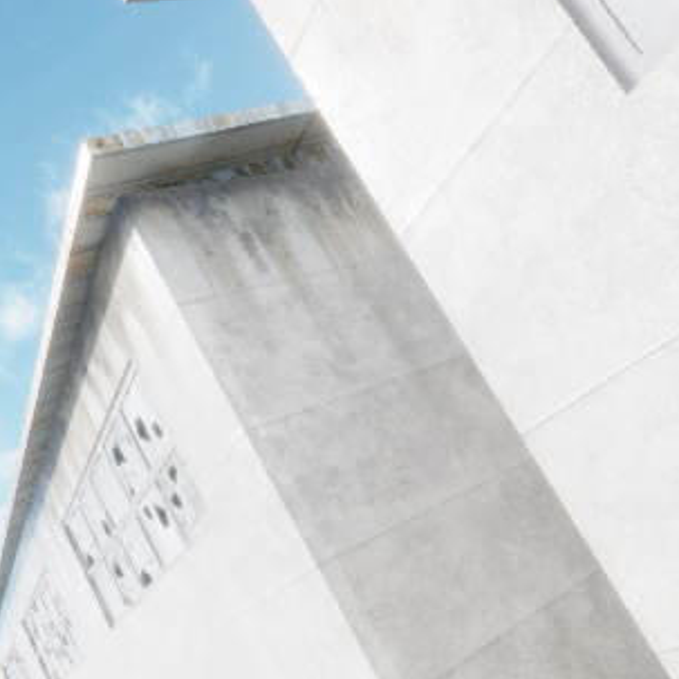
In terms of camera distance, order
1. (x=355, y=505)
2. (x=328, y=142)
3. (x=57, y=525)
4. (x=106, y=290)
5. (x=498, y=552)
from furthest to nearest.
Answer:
(x=57, y=525) > (x=328, y=142) > (x=106, y=290) > (x=498, y=552) > (x=355, y=505)

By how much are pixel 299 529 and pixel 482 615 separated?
196cm

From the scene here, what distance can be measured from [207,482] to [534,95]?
4.84 m

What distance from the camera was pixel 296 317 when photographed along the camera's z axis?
7.41m

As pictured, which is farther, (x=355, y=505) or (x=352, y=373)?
(x=352, y=373)

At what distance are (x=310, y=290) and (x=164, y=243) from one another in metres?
1.56

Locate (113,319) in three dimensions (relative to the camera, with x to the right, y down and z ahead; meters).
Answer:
(-2.54, -0.19, 7.96)

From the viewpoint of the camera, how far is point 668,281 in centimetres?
339

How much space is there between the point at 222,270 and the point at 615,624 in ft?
17.5

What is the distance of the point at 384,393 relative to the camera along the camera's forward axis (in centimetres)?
740

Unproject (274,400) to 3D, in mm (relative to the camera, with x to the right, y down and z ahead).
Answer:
(-629, 594, 6713)

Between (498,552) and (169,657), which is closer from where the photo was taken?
(498,552)

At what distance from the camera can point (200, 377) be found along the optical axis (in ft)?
22.2

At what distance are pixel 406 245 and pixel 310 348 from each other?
293 cm

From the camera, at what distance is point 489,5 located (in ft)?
12.5

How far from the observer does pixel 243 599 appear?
717cm

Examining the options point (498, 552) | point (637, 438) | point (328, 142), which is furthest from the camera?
point (328, 142)

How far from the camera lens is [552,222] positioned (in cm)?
376

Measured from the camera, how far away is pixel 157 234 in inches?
281

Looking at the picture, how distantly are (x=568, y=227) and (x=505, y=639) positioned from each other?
14.1 feet

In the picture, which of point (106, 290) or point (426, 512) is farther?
point (106, 290)

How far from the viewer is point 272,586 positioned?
21.7 ft

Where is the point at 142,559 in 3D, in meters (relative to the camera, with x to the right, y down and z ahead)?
(-6.18, 6.84, 21.04)
